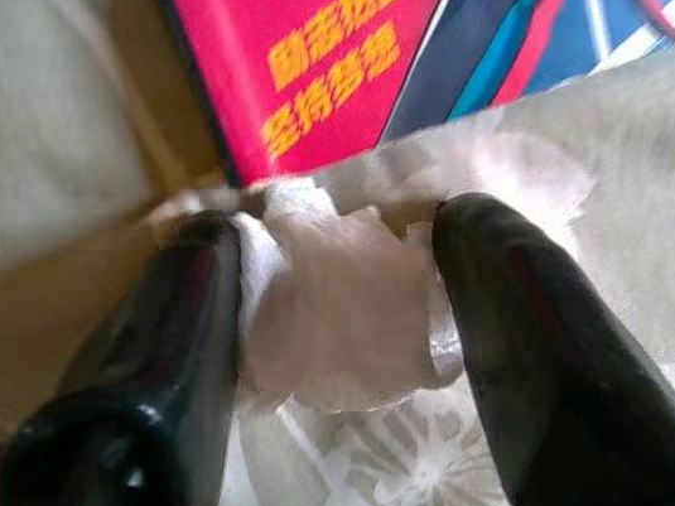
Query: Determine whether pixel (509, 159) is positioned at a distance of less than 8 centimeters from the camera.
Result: no
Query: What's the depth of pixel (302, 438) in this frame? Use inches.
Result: Close to 4.2 inches.
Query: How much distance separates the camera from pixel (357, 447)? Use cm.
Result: The depth is 11.1 centimeters.
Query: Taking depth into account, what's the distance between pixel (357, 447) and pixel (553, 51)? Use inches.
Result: approx 3.8 inches
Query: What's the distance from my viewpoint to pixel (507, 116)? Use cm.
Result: About 11.1 centimeters from the camera.
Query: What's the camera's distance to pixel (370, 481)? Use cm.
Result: Depth: 11.3 centimeters.
